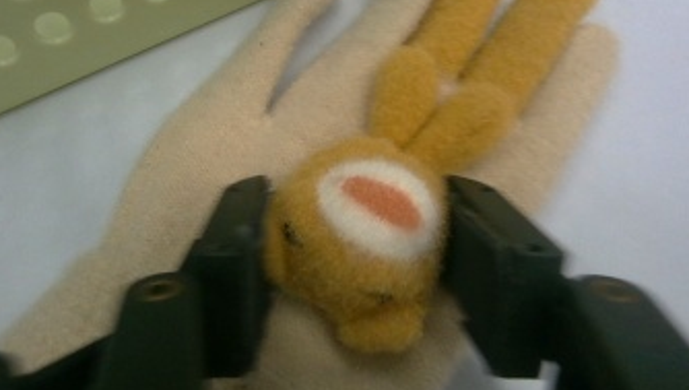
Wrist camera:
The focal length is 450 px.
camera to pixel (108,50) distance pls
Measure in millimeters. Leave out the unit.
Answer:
127
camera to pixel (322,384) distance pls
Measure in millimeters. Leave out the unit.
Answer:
76
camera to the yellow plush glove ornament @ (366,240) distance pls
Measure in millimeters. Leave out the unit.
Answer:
74
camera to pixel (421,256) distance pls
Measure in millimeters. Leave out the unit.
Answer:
76
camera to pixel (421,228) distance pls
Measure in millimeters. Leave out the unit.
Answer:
77
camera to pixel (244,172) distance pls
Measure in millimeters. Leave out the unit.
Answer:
92
